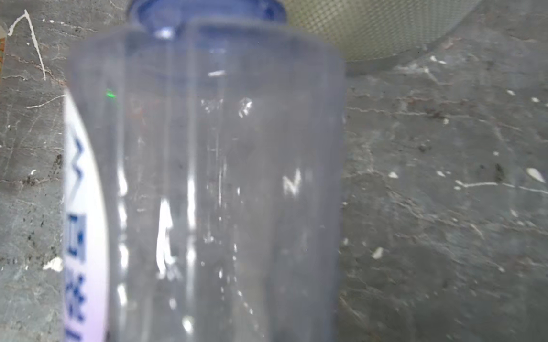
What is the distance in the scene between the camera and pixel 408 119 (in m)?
0.228

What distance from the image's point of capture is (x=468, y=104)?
23.6 cm

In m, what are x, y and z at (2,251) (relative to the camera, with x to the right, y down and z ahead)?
(-0.168, 0.048, 0.170)

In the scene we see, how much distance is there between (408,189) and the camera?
214 mm

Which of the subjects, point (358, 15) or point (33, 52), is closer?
point (358, 15)

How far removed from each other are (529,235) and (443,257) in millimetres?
47

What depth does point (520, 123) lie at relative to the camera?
0.772ft

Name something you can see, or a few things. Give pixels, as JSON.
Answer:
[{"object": "clear plastic bottle", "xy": [205, 196]}]

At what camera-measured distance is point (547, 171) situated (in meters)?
0.228

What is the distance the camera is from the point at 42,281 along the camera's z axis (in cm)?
16.9

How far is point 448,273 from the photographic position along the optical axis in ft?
0.668

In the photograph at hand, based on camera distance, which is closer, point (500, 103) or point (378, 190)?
point (378, 190)

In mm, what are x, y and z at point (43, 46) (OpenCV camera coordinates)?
(-176, -91, 212)

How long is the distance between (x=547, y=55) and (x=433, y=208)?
12.7cm

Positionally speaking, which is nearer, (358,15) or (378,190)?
(358,15)

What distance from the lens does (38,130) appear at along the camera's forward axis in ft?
0.635

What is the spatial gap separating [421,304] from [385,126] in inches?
3.80

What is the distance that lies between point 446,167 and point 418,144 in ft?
0.063
